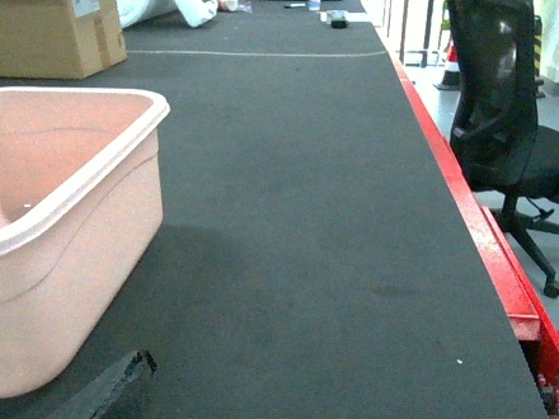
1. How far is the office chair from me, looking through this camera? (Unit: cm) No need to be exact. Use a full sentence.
Seen from the camera, the office chair lies at a depth of 159 cm.
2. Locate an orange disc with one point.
This photo doesn't show any orange disc.
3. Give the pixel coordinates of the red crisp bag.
This photo doesn't show any red crisp bag.
